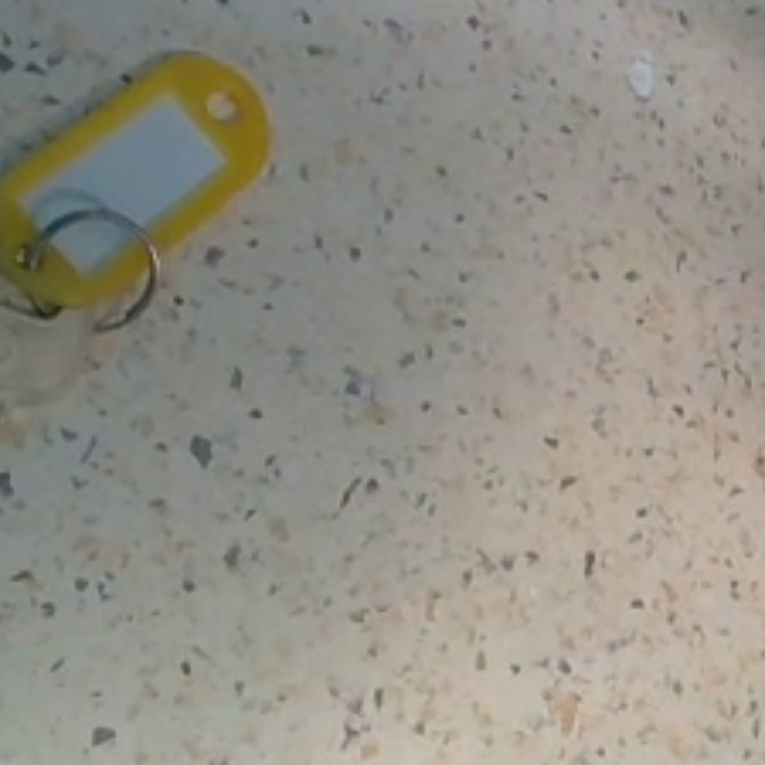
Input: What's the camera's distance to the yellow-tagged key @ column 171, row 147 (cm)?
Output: I'd say 19.6cm.
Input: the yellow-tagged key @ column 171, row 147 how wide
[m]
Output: I'd put it at 0.022m.
